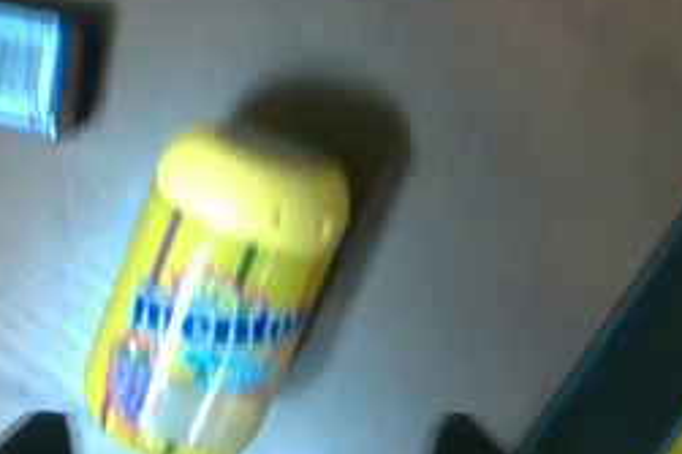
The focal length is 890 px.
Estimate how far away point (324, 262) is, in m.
0.250
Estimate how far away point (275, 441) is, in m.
0.298
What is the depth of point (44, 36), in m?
0.280
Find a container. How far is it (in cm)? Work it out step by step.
Position in the image: (245, 213)
Edges: (126, 264), (303, 333)
Apparent size = sqrt((303 - 126)^2 + (333 - 264)^2) = 190 px
True size ≈ 5.4 cm
Distance from the camera = focal length * true size / apparent size = 890 * 5.4 / 190 = 25.3 cm
